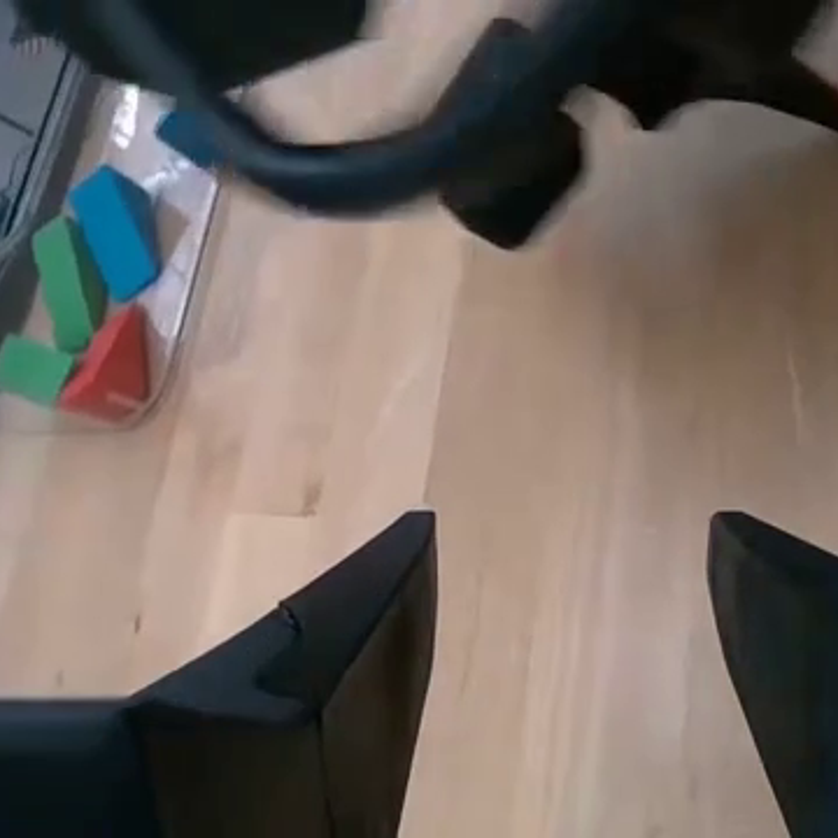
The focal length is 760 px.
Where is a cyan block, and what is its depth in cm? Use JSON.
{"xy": [108, 199], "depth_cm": 37.7}
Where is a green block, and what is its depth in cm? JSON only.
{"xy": [70, 282], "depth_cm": 38.4}
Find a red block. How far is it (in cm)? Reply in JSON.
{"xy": [103, 394], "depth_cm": 33.1}
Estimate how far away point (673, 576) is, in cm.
20.6
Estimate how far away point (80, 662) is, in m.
0.316
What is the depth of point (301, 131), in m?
0.356
